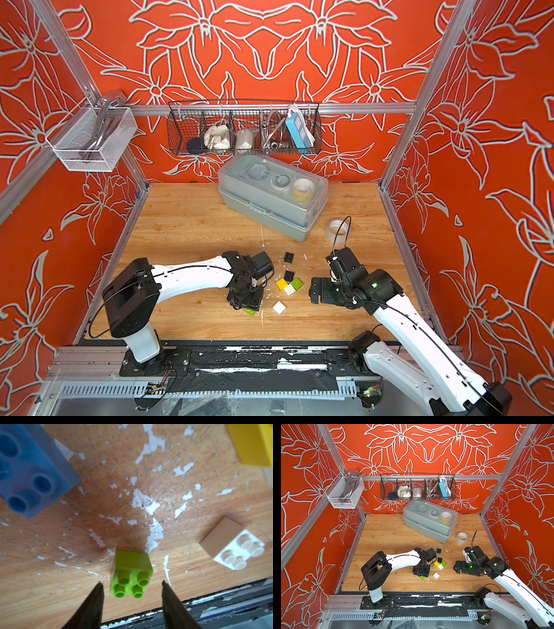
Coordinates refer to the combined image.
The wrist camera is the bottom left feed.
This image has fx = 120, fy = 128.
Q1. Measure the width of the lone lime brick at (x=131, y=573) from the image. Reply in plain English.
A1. The estimated width of the lone lime brick at (x=131, y=573) is 0.03 m.

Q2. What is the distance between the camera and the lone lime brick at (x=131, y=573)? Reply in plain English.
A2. The distance between the lens and the lone lime brick at (x=131, y=573) is 0.09 m.

